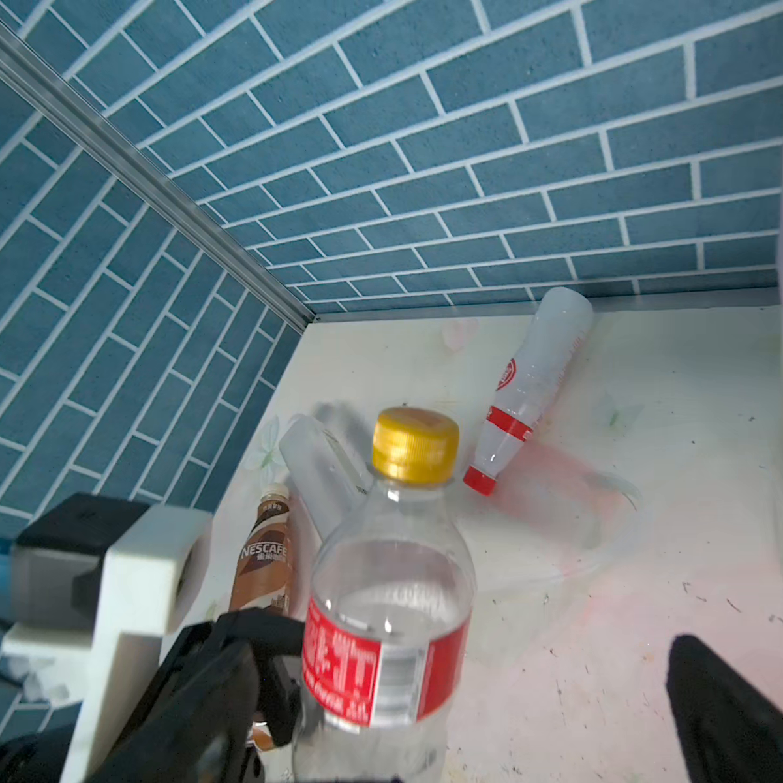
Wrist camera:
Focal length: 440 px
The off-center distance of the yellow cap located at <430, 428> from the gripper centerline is 0.9 cm to the left.
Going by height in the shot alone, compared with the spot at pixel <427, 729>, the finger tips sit higher.
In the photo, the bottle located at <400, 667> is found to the left of the gripper.
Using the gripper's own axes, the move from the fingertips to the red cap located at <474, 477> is 1.9 cm to the right, 16.3 cm down and 29.4 cm forward.
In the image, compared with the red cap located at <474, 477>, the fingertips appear lower.
